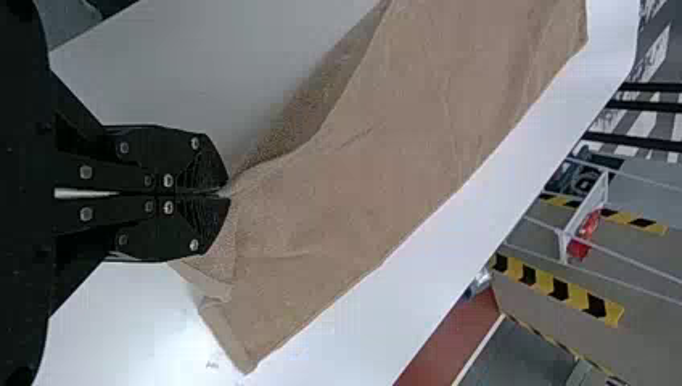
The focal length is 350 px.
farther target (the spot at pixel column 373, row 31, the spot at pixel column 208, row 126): spot at pixel column 373, row 31
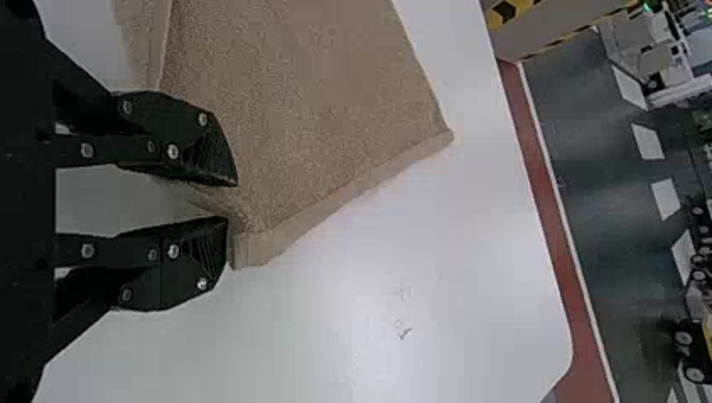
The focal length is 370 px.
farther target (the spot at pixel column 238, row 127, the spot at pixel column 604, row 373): spot at pixel column 604, row 373
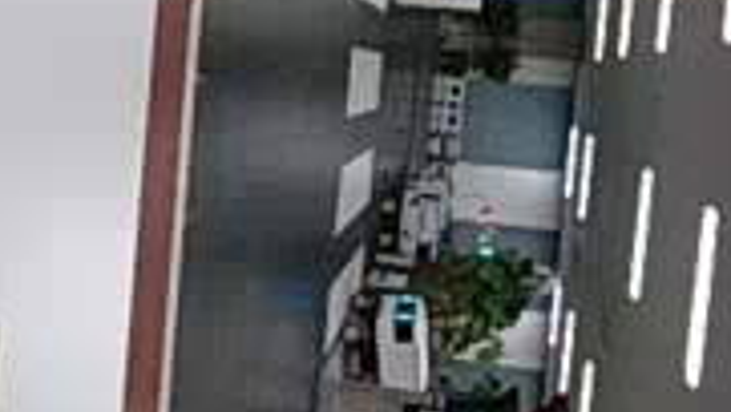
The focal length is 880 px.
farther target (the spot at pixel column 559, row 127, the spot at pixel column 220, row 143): spot at pixel column 559, row 127
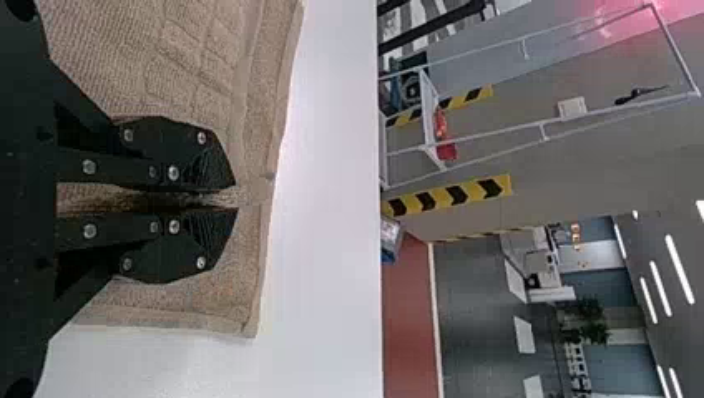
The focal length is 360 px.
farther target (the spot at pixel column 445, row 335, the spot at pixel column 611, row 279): spot at pixel column 611, row 279
